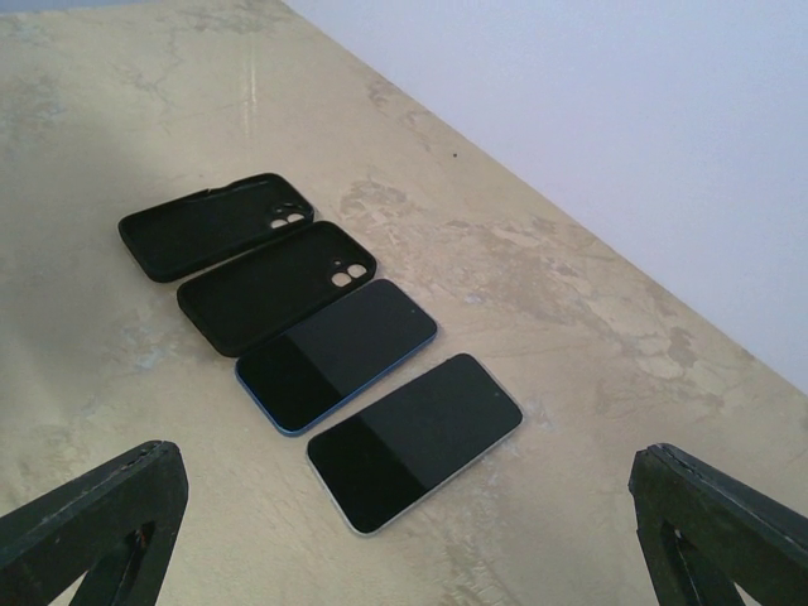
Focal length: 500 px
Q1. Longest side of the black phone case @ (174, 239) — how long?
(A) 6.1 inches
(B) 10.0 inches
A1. A

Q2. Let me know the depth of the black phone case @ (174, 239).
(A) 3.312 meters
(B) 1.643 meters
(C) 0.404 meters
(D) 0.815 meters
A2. C

